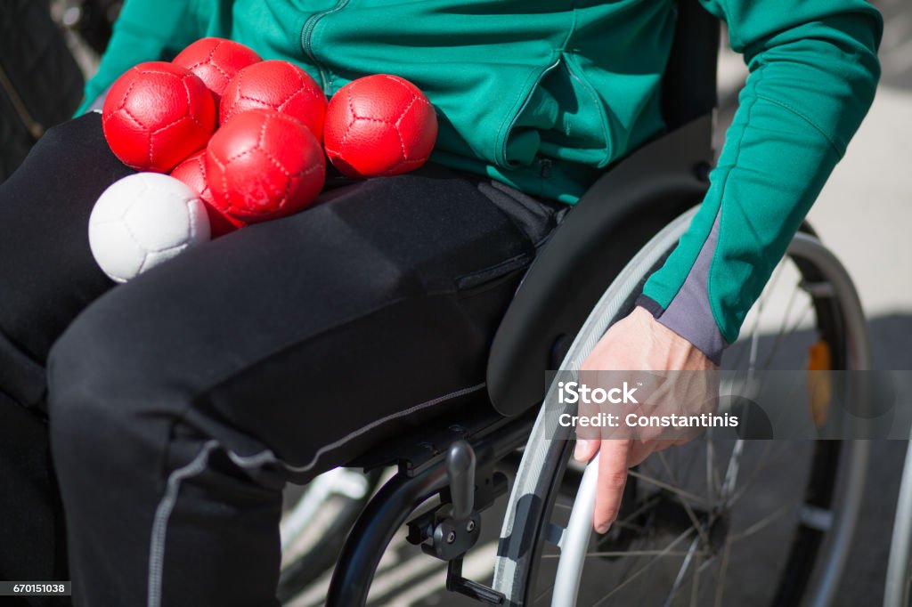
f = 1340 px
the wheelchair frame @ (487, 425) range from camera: 40.0in
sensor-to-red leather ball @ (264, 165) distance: 36.1in
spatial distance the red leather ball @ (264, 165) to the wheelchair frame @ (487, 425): 10.4in
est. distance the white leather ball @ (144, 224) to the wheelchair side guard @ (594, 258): 13.2in
